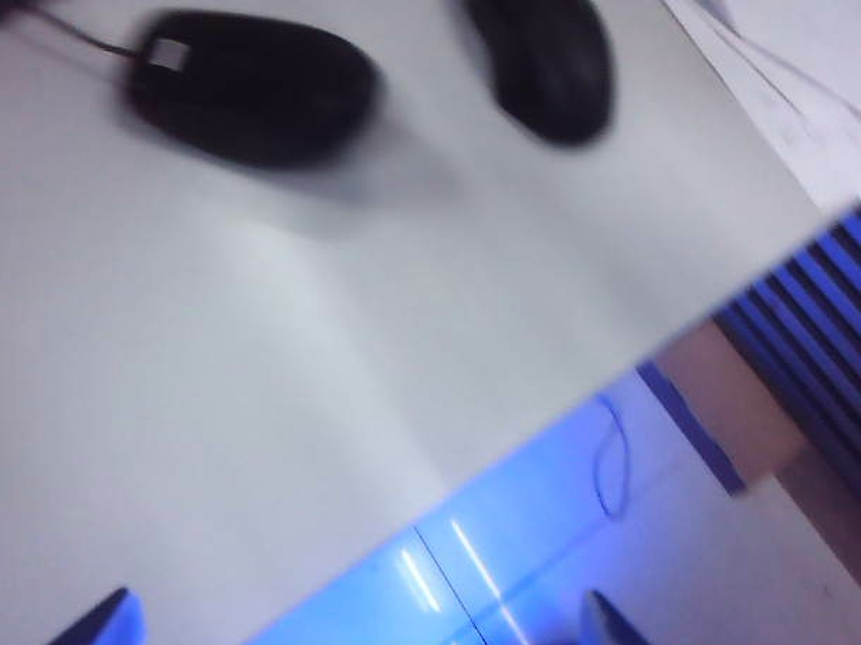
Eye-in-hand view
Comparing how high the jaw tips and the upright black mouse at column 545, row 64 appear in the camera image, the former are lower.
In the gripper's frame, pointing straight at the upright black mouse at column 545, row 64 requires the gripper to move up.
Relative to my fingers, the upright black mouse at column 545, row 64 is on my right.
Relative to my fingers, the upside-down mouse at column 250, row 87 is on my left.
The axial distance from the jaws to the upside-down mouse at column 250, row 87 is 219 mm.
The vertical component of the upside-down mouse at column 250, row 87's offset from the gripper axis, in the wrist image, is 42 mm up.
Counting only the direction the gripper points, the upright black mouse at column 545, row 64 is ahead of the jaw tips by 279 mm.
